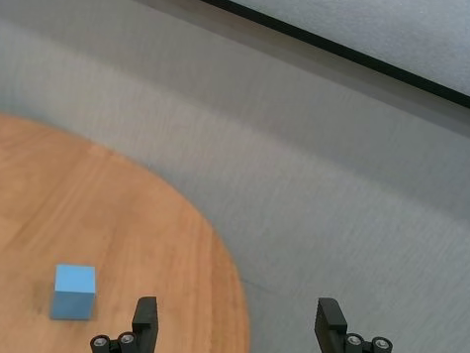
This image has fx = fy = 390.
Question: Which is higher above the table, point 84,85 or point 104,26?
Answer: point 104,26

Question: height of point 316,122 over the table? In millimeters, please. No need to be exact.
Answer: 153

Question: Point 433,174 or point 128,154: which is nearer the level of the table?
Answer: point 128,154

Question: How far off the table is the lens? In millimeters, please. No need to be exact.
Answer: 250

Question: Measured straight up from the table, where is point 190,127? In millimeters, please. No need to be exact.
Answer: 81

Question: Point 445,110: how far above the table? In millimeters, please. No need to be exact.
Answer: 223

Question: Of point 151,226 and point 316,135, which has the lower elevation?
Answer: point 151,226

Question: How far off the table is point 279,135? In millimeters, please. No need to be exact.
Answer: 120

